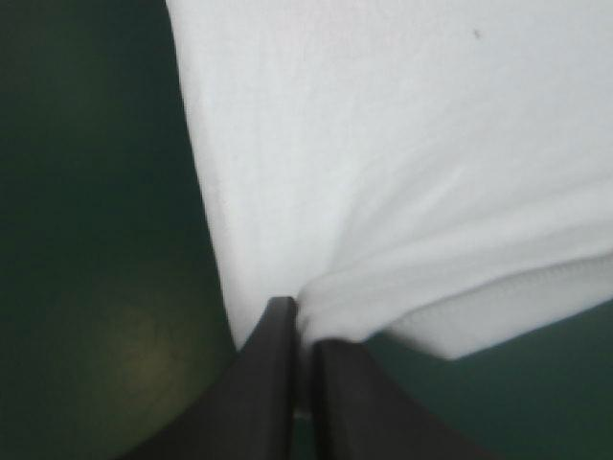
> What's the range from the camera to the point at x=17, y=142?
25.8 cm
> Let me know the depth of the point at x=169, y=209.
24.9 cm
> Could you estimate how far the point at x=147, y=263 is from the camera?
24.5 cm
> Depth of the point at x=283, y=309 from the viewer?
10.7 cm
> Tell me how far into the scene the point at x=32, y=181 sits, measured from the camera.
25.4 cm
